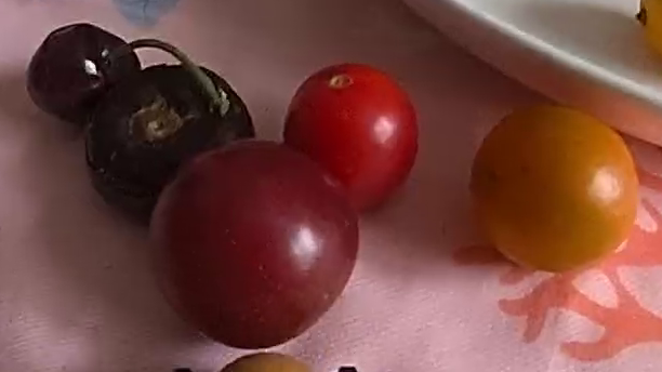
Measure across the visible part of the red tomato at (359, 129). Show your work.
Actual span ≈ 3.0 cm
Opposite edges: (305, 79), (408, 174)
Span in the image = √((408 − 305)² + (174 − 79)²) = 140 px
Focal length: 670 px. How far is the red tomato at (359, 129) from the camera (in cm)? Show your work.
Distance = focal length × actual span ÷ span in the image = 670 × 3.0 ÷ 140 = 14.4 cm
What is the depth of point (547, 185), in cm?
12.6
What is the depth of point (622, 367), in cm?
12.6
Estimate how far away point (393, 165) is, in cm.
14.0
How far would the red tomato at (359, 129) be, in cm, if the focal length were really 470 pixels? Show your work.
Distance = focal length × actual span ÷ span in the image = 470 × 3.0 ÷ 140 = 10.1 cm
